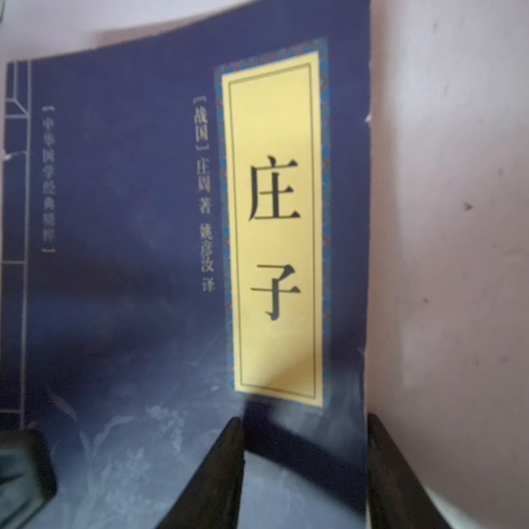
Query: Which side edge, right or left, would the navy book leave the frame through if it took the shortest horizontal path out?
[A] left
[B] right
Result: A
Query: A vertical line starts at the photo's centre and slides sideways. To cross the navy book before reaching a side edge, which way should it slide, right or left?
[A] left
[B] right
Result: A
